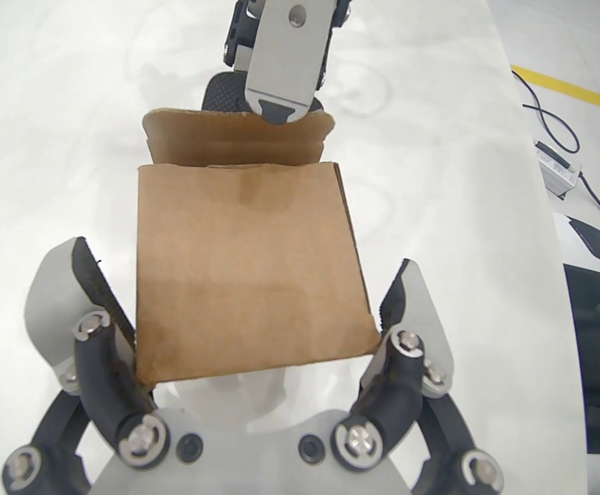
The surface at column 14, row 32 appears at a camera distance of 20.2 centimeters.
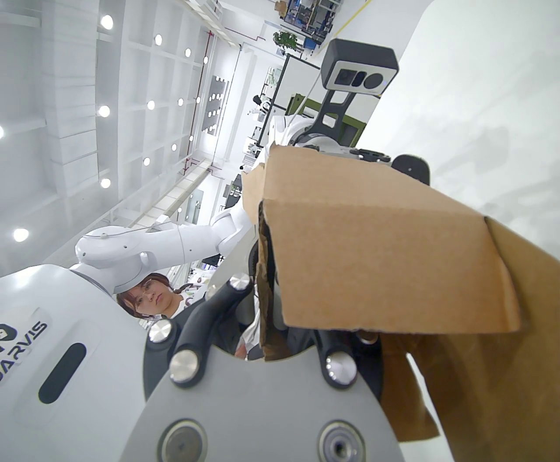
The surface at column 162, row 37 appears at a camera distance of 420.2 centimeters.
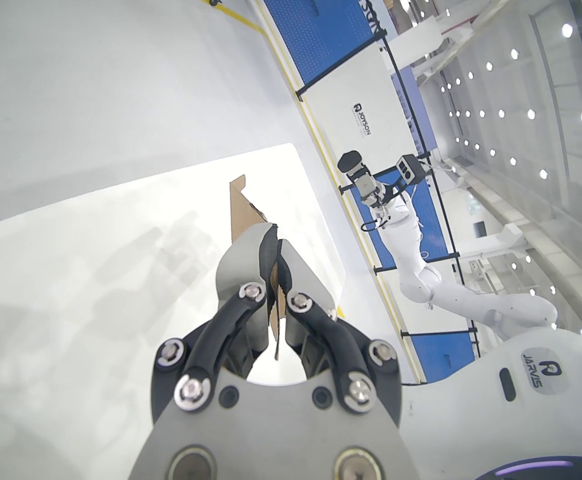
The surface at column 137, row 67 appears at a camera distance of 105.5 centimeters.
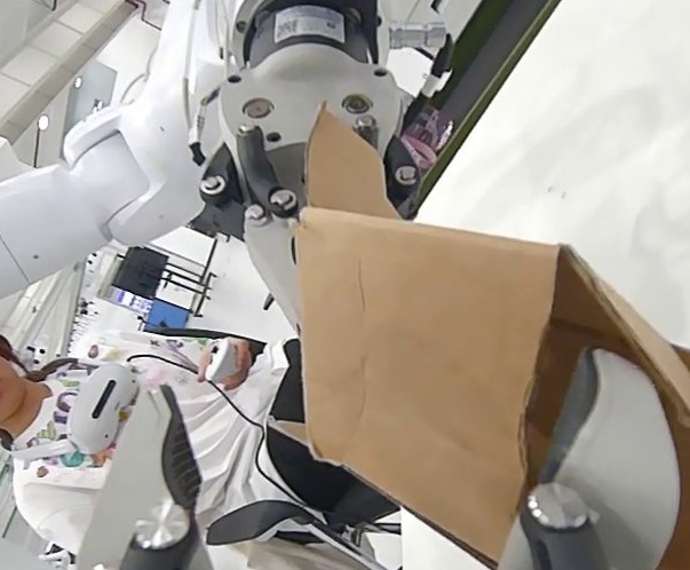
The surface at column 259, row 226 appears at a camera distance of 20.8 centimeters.
